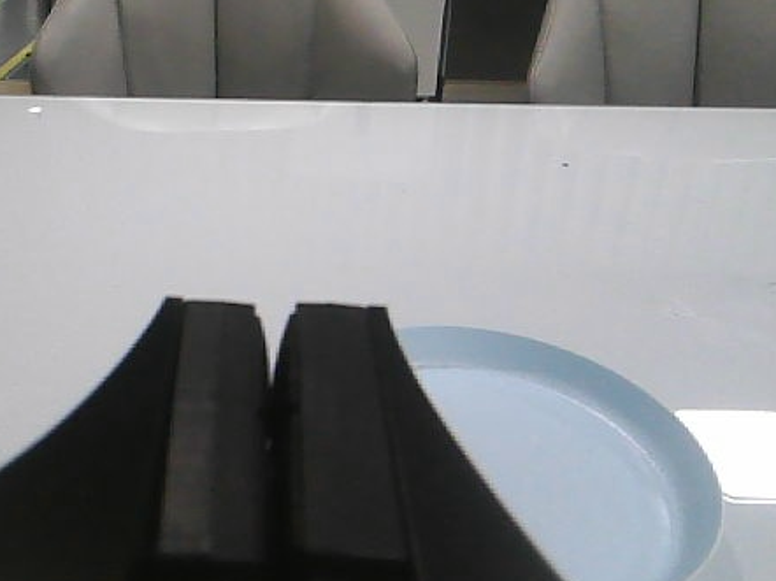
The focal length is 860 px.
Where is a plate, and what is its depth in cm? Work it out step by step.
Pixel: (671, 464)
Opposite edges: (487, 330), (685, 578)
Size in pixels = sqrt((685 - 487)**2 + (578 - 330)**2) = 317 px
Actual size ~ 15.3 cm
Distance = focal length * actual size / size in pixels = 860 * 15.3 / 317 = 41.5 cm
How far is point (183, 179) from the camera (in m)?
0.70
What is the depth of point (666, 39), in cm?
108.6
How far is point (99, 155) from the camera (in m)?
0.76
